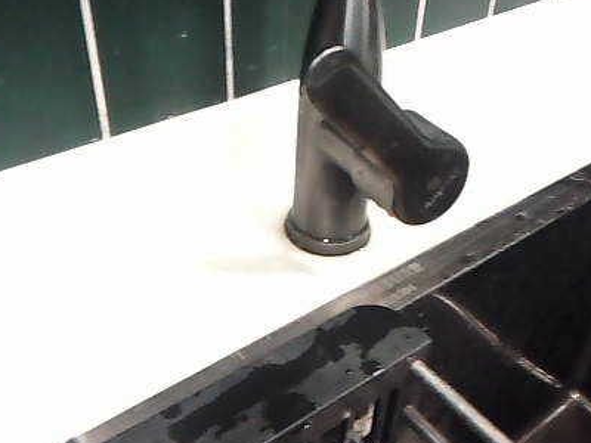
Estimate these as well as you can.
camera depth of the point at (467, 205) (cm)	40.3
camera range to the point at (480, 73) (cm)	50.7
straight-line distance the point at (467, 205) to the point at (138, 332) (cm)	20.6
